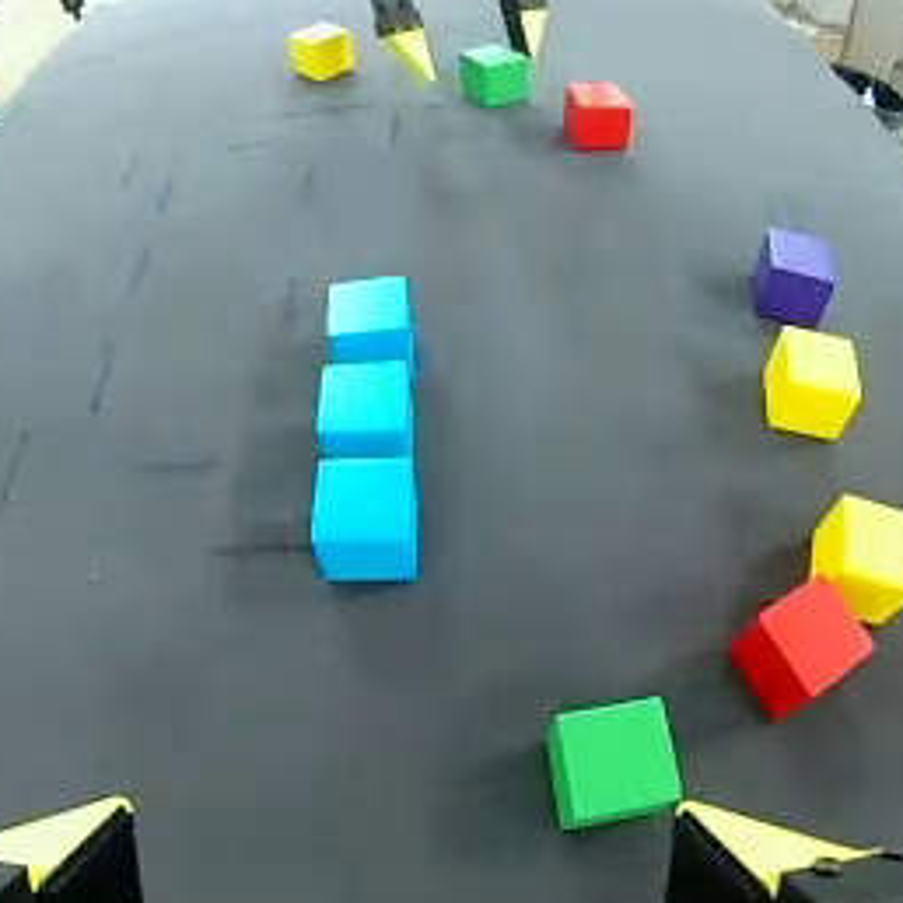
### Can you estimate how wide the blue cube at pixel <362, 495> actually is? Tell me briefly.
The true width of the blue cube at pixel <362, 495> is 32 mm.

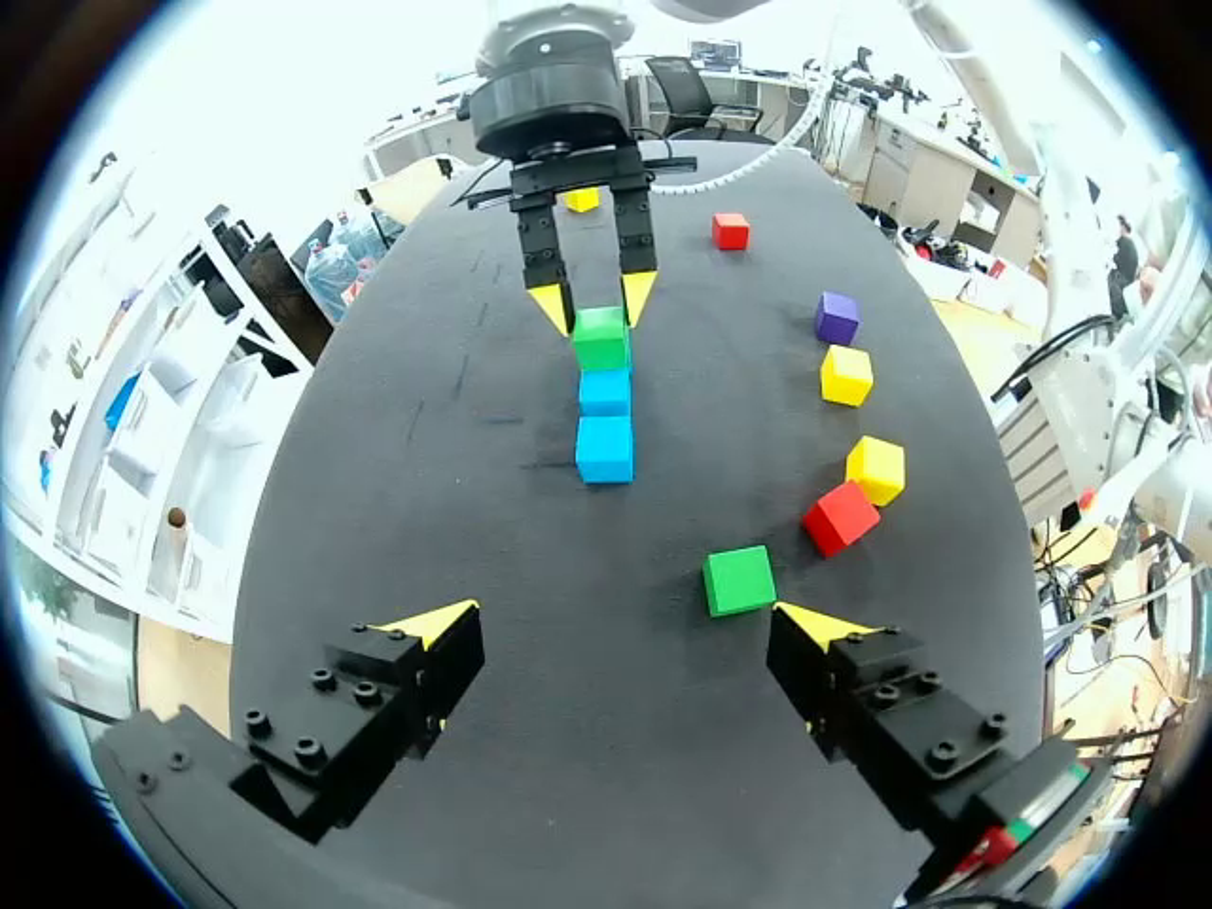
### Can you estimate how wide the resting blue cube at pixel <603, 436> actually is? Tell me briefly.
The true width of the resting blue cube at pixel <603, 436> is 32 mm.

